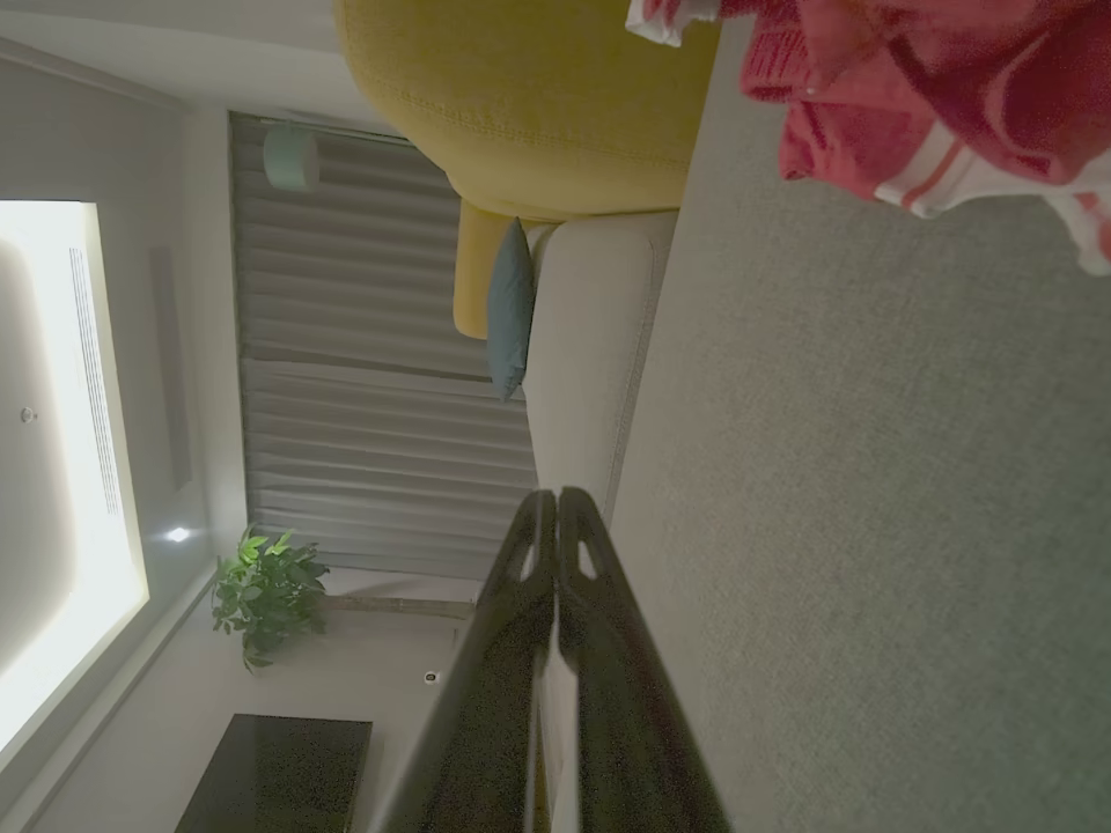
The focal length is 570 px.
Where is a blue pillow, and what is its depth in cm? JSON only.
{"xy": [512, 279], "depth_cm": 176.5}
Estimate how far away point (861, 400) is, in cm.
18.3
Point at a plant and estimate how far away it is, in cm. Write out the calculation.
Position in the image: (270, 591)
Endpoints: (263, 665), (273, 543)
Size in pixels = √((273 - 263)² + (665 - 543)²) = 122 px
Physical size ≈ 74.6 cm
Distance from the camera = focal length · physical size / size in pixels = 570 · 74.6 / 122 = 348.5 cm
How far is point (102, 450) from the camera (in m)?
2.851
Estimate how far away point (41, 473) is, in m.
2.512
